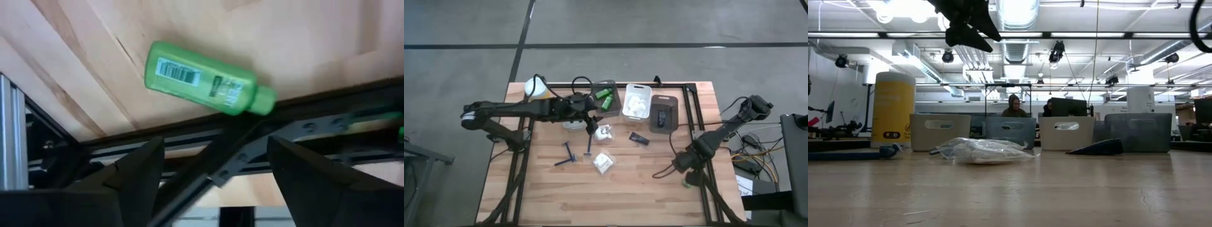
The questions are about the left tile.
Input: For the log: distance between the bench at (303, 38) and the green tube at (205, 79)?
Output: 73mm
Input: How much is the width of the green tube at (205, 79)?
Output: 36mm
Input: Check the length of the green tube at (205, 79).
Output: 101mm
